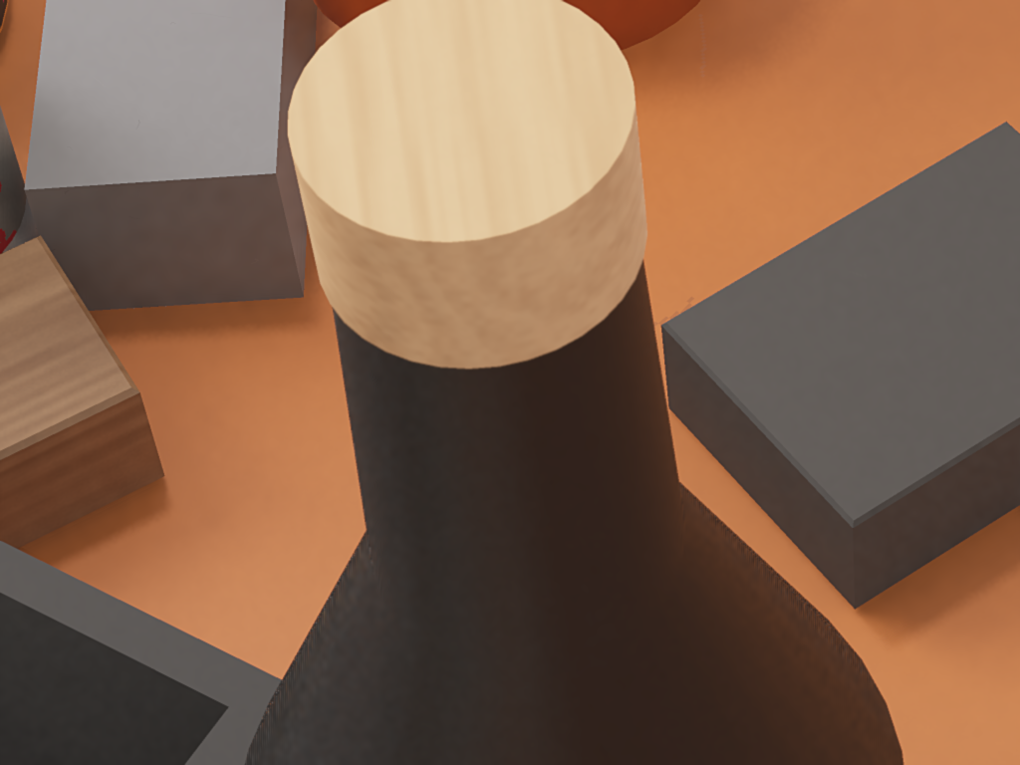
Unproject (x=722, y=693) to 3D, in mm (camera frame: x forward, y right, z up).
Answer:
(340, 22, -32)

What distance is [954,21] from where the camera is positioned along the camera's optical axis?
27.59 inches

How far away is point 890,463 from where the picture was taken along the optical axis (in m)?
0.599

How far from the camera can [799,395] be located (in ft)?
2.001

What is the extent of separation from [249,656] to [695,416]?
0.313 feet

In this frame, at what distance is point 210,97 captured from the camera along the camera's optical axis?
0.656 metres

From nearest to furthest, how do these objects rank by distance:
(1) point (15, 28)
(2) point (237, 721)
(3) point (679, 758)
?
1. (3) point (679, 758)
2. (2) point (237, 721)
3. (1) point (15, 28)

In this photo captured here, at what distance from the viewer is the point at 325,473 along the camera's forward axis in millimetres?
643

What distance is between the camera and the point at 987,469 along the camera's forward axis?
1.989 ft

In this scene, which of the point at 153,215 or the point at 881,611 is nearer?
the point at 881,611

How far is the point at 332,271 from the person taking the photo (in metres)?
0.291

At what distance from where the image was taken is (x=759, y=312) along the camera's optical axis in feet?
2.043

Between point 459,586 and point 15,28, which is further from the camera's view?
point 15,28

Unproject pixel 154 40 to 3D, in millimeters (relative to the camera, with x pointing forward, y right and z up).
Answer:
(667, -71, 68)

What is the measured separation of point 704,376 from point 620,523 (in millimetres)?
303

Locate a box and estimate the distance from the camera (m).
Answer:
[873,373], 0.611 m

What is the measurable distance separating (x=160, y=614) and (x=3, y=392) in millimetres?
51

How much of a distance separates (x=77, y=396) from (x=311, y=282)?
68 millimetres
